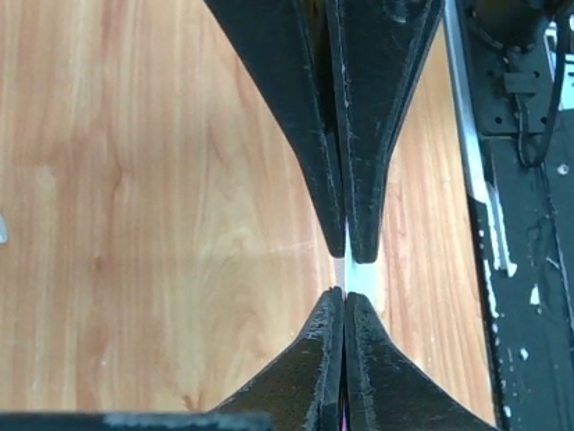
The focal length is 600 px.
Input: what's the real distance the spot at (x=399, y=46) to the spot at (x=462, y=15)
Say it as you would aloud.
Output: Forty centimetres.
Input: Work out how far the spot at (x=537, y=381) is from the camera's viewpoint. Say it as you would aloud.
Output: Forty-one centimetres.
Input: Need depth of the spot at (x=259, y=150) from the camera. Say it as you would aloud.
Output: Forty-three centimetres.
Input: From the camera's viewpoint, is the spot at (x=173, y=121) closer in than the spot at (x=399, y=46)?
Output: Nope.
Input: I need the actual distance from the spot at (x=537, y=381) to the spot at (x=173, y=121), not the on-screen one. Say it as you would aloud.
Output: Thirty-two centimetres.
Input: Say how far the spot at (x=160, y=128) is from the spot at (x=259, y=150). Say it as you would aloud.
Output: Seven centimetres.
Input: How far away from the viewer does the spot at (x=462, y=15) sit? Say it as you would aloud.
Output: Forty-eight centimetres.
